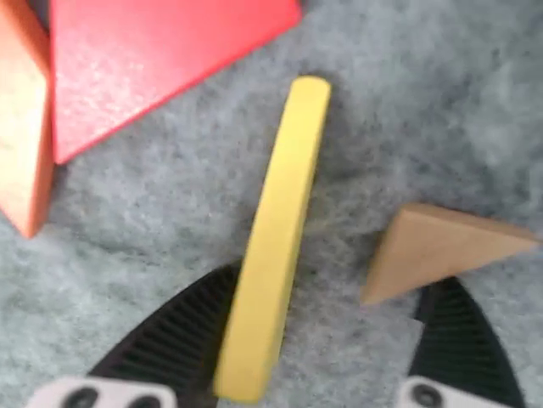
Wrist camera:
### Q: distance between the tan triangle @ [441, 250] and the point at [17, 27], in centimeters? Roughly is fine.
Roughly 11cm in a straight line.

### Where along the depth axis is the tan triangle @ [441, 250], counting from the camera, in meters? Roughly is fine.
Roughly 0.10m.

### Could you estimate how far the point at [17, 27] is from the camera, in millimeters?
It's about 81mm away.

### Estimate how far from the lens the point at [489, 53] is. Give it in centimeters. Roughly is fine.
About 8cm from the camera.

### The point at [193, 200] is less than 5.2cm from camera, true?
No.

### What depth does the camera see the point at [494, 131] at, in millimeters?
Depth: 88mm.

